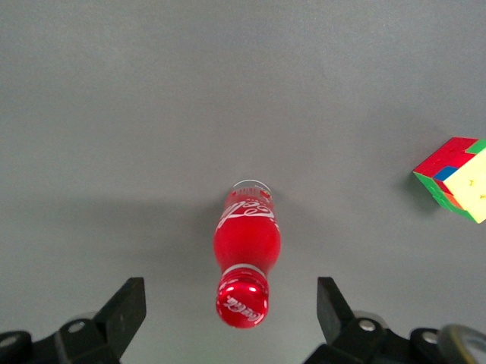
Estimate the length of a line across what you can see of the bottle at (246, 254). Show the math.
Actual size ≈ 4.5 cm
Endpoints: (215, 254), (279, 254)
Size in pixels = 279 − 215 = 64 px
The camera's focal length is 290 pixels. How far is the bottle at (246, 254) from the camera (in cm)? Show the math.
Distance = focal length × actual size ÷ size in pixels = 290 × 4.5 ÷ 64 = 20.4 cm
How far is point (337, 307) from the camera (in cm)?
10.8
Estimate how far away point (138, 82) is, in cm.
30.0
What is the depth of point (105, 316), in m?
0.11
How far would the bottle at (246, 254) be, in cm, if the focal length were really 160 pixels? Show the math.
Distance = focal length × actual size ÷ size in pixels = 160 × 4.5 ÷ 64 = 11.2 cm
